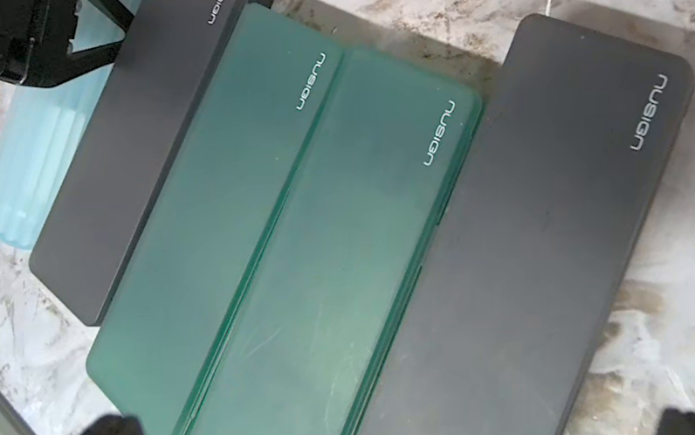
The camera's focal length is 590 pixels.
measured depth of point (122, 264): 32.4 centimeters
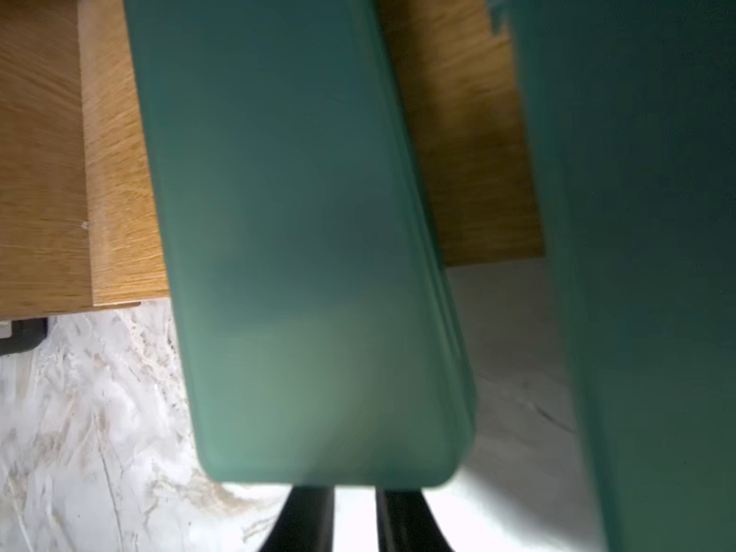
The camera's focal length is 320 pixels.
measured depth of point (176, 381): 15.9 centimeters
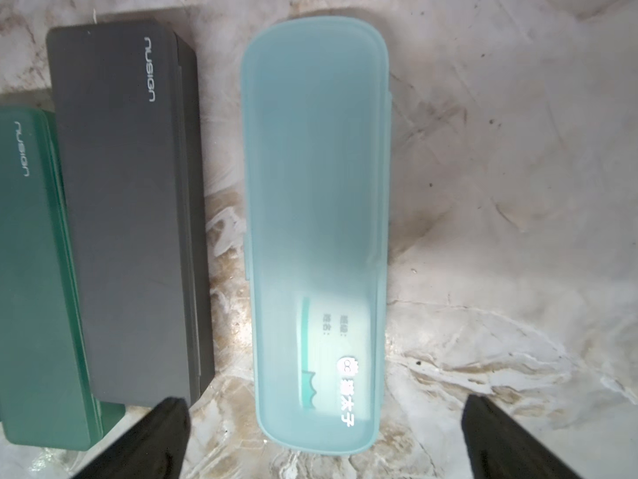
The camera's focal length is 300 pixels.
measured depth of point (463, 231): 15.8 centimeters
